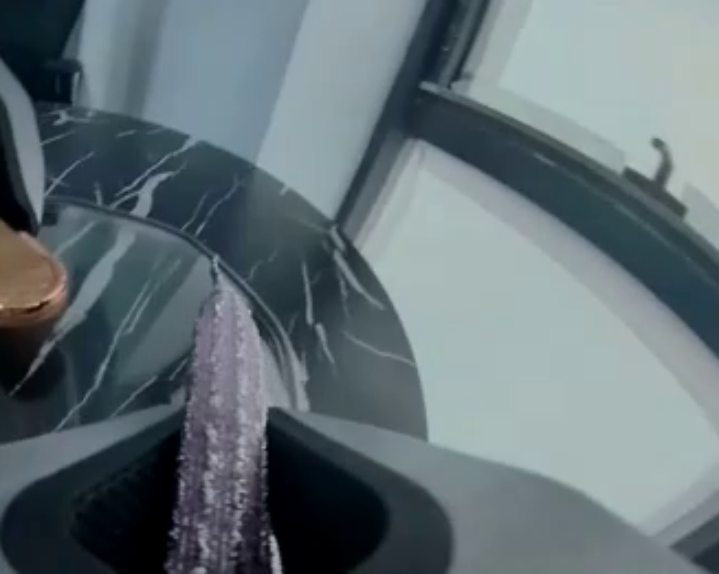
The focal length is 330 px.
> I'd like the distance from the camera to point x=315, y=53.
42.6 cm.
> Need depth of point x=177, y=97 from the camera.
64.7 cm.
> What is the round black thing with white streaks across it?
It is a table with a marble-patterned top.
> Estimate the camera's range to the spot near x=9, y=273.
7.3 cm.
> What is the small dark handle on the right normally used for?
It is normally used to open, close or latch a window.
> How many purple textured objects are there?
There is one purple textured object.
